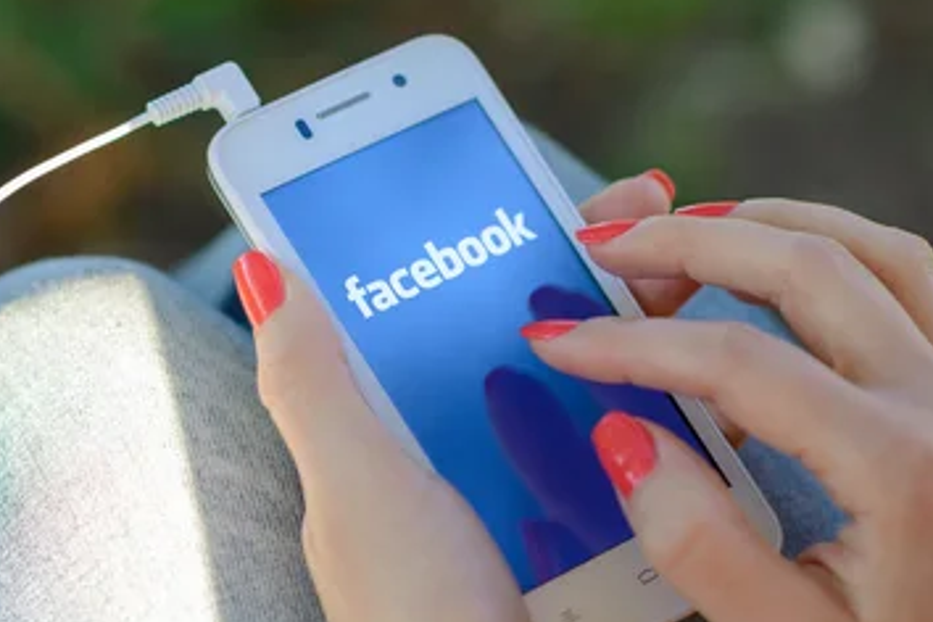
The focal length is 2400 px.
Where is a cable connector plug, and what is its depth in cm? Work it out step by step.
Position in the image: (206, 96)
Endpoints: (148, 112), (251, 85)
Span in pixels = √((251 − 148)² + (112 − 85)²) = 106 px
Actual span ≈ 2.2 cm
Depth = focal length × actual span / span in pixels = 2400 × 2.2 / 106 = 49.8 cm
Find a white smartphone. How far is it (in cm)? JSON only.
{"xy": [457, 312], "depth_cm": 47.0}
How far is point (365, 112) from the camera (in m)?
0.485
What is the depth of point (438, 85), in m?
0.492
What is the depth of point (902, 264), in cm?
44.9
